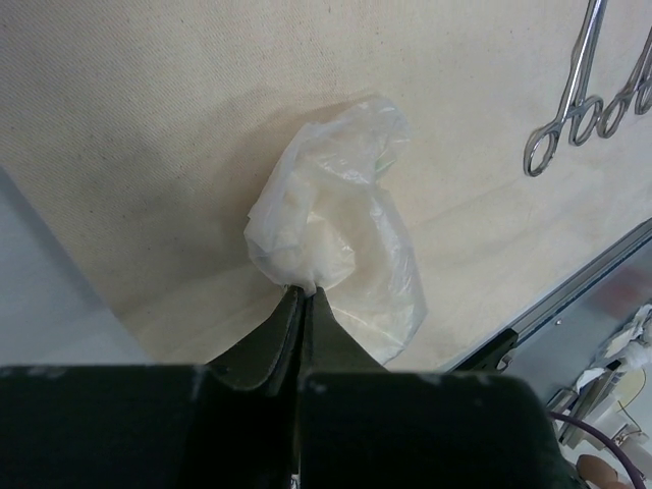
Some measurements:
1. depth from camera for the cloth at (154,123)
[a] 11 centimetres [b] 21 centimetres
[a] 11 centimetres
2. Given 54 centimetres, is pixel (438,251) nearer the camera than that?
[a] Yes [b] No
[a] Yes
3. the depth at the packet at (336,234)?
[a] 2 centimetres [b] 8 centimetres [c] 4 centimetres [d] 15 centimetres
[d] 15 centimetres
